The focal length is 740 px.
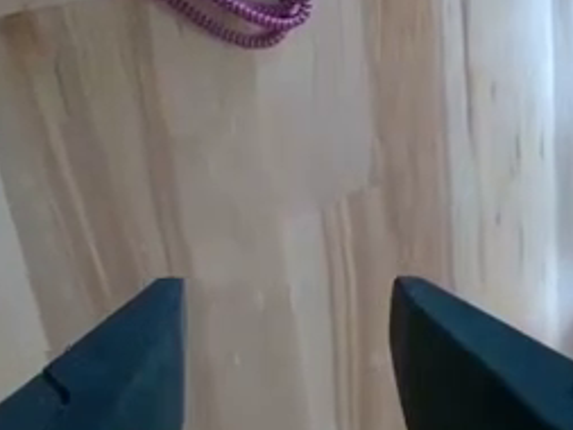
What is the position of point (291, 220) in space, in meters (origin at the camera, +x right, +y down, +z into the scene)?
(0.001, 0.002, 0.268)

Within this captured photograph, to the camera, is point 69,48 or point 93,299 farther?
point 93,299

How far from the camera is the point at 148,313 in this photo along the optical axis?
9.1 centimetres

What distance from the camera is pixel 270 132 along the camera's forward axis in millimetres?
253

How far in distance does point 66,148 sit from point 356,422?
17.0 cm

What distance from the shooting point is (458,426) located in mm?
84

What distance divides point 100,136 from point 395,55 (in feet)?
0.371

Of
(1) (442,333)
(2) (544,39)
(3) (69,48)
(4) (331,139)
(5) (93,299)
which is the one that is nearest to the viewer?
(1) (442,333)

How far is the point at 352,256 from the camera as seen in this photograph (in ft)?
0.939

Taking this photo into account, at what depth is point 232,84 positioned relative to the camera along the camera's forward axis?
9.50 inches

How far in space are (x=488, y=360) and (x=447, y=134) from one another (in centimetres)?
22.3

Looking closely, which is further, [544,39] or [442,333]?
[544,39]

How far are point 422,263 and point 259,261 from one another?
0.076 meters

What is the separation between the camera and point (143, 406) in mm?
75

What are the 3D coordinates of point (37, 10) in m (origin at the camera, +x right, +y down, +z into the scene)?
(-0.072, -0.059, 0.204)

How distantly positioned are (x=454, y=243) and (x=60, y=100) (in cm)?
17.3

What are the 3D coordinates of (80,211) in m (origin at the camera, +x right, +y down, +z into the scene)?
(-0.065, -0.001, 0.227)

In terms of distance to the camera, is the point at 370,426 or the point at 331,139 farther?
the point at 370,426

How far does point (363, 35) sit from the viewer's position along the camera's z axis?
0.261 metres

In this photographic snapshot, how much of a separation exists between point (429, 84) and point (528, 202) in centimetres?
8.0

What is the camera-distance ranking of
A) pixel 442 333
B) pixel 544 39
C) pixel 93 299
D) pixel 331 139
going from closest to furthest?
1. pixel 442 333
2. pixel 93 299
3. pixel 331 139
4. pixel 544 39

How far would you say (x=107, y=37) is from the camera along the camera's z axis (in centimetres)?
21.6

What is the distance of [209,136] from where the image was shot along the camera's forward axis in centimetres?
24.2
